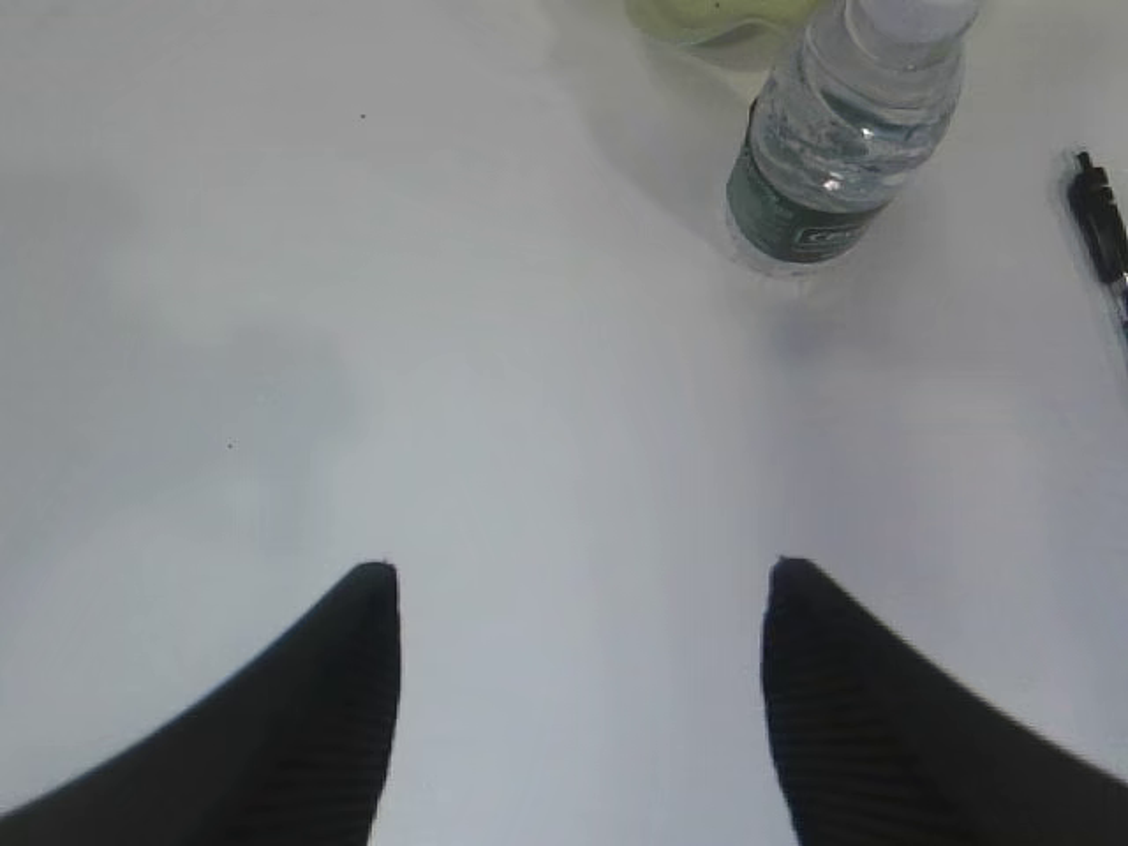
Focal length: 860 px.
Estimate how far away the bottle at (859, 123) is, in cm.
27.7
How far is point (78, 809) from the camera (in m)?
0.06
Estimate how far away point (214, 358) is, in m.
0.39
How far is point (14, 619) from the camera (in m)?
0.38
